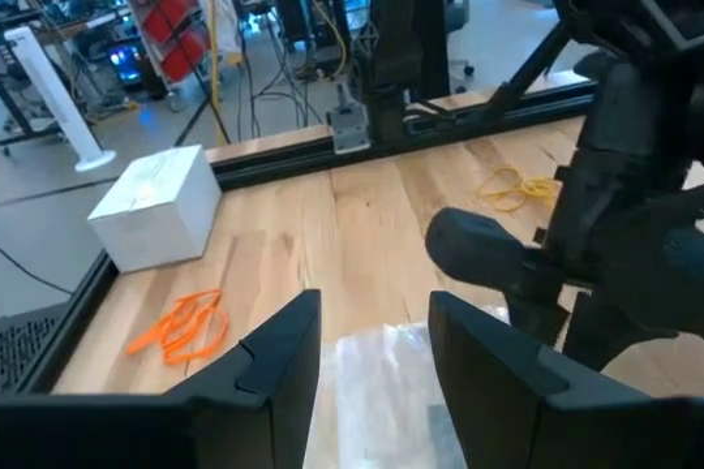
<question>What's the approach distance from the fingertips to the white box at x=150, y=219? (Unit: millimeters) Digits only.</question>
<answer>341</answer>
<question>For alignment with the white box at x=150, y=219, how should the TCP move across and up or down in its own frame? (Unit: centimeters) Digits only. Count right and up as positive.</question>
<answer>[-21.9, -8.2]</answer>
